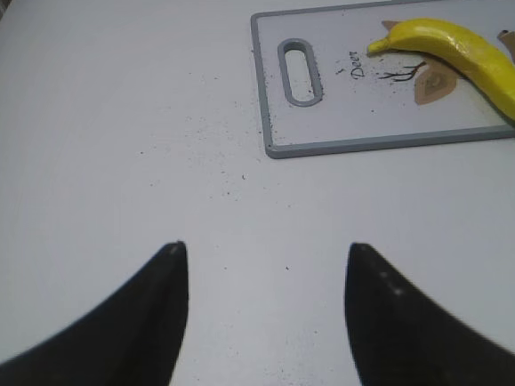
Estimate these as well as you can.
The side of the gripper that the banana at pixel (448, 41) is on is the right.
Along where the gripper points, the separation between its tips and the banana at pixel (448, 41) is 14.6 in.
